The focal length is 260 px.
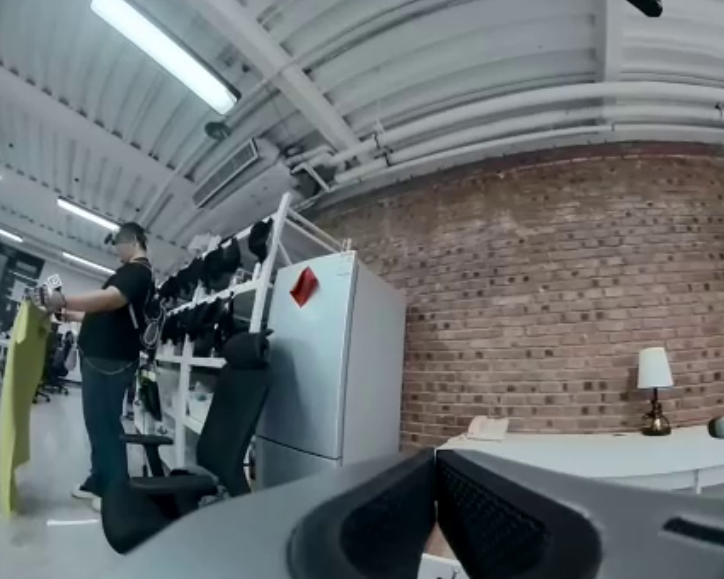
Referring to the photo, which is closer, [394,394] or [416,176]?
[394,394]

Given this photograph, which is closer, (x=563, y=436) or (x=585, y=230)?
(x=563, y=436)

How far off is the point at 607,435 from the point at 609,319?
557 millimetres

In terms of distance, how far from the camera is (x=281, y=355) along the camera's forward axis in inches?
44.84

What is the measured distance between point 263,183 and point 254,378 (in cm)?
183.5

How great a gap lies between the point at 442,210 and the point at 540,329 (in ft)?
3.284

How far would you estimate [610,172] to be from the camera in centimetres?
105.3

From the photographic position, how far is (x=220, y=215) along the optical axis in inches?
107.75

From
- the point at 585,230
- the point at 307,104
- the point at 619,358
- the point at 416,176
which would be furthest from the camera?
the point at 416,176

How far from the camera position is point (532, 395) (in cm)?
95.8

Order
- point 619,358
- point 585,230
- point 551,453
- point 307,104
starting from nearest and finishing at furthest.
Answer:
point 551,453 → point 619,358 → point 585,230 → point 307,104

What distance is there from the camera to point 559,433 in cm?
82.0

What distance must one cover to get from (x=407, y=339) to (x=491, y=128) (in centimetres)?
139.7

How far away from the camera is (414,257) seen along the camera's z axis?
5.345ft

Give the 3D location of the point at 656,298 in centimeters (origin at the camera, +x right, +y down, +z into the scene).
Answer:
(138.3, -1.3, 73.0)

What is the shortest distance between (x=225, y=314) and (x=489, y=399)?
4.668 feet

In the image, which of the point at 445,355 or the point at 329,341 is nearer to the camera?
the point at 329,341

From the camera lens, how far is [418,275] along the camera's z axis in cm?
156.9

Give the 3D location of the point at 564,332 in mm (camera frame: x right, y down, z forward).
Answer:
(958, 187, 967)

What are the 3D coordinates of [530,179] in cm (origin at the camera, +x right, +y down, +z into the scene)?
(100.7, -73.4, 134.8)

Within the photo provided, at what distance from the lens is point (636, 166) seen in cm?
96.3

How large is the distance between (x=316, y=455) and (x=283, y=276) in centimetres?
83.5

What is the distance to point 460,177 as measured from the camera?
1654 mm
